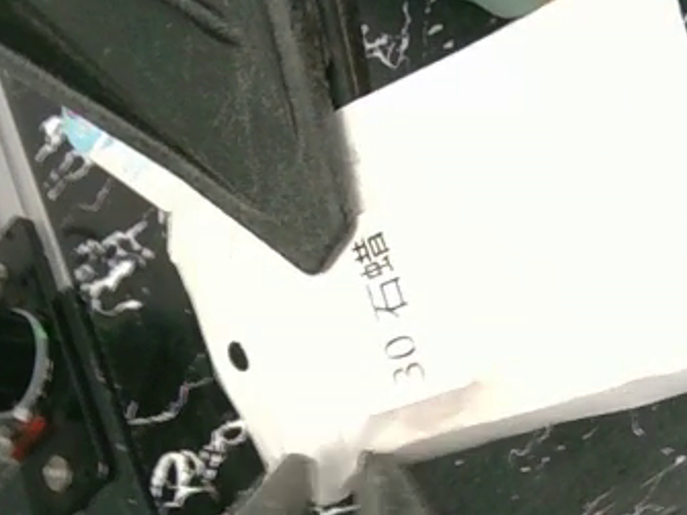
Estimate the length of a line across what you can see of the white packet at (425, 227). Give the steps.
Real span: about 5.5 cm
Edge pixels: (386, 89), (487, 440)
Span in the image = sqrt((487 - 386)^2 + (440 - 89)^2) = 365 px
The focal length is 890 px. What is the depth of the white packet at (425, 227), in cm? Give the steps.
Distance = focal length * real span / span in the image = 890 * 5.5 / 365 = 13.4 cm
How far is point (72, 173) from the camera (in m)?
0.543
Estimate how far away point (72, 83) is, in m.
0.138
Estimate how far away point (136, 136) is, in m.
0.138
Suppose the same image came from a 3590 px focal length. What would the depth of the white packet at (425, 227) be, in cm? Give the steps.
Distance = focal length * real span / span in the image = 3590 * 5.5 / 365 = 54.1 cm
